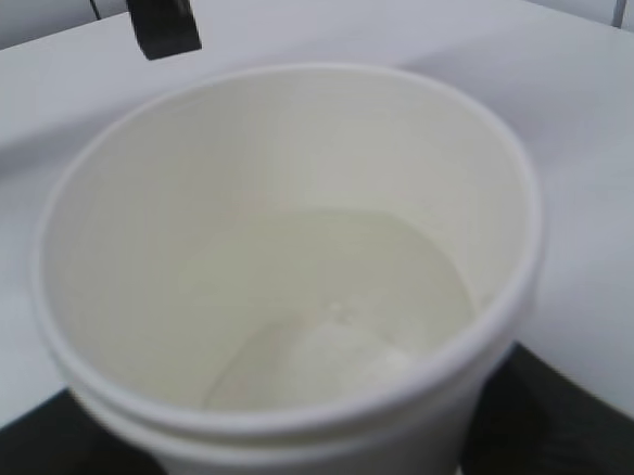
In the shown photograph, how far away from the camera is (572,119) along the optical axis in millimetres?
305

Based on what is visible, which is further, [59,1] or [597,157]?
[59,1]

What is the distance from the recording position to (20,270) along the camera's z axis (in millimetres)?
280

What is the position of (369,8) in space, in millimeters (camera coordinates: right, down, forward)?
(51, -223, 515)

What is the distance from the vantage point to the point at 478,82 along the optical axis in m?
0.359

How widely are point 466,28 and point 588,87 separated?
0.138m

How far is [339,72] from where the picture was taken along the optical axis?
0.107 m

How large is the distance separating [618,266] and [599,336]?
0.039 m

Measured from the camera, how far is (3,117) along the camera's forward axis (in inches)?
17.58

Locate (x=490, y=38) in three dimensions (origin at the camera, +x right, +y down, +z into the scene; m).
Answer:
(0.134, -0.154, 0.410)

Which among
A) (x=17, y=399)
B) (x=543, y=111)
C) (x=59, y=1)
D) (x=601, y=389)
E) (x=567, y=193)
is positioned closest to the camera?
(x=601, y=389)

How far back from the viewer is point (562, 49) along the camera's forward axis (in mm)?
376

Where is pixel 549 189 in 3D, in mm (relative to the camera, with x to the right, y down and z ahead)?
(114, -24, 261)

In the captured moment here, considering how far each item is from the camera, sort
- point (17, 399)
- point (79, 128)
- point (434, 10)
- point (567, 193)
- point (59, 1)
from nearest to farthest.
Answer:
point (17, 399) → point (567, 193) → point (79, 128) → point (434, 10) → point (59, 1)

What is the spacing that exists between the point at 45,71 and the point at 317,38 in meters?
0.272

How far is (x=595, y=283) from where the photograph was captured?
0.696 ft

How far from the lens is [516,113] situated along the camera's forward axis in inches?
12.61

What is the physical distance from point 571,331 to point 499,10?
1.142 feet

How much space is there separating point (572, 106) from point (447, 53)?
0.119 metres

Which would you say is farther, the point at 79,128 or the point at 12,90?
the point at 12,90

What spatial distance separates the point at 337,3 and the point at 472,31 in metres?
0.173

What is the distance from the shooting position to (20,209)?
32.7 centimetres

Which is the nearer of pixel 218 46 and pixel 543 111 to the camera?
pixel 543 111
